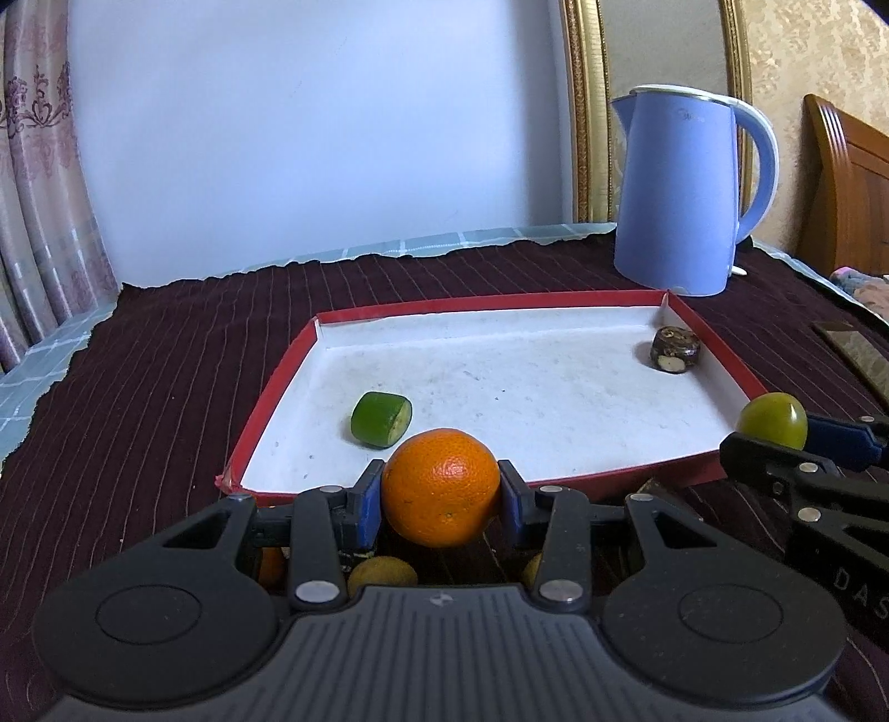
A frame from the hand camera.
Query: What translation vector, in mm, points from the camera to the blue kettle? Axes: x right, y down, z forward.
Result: [259, -155, 377]
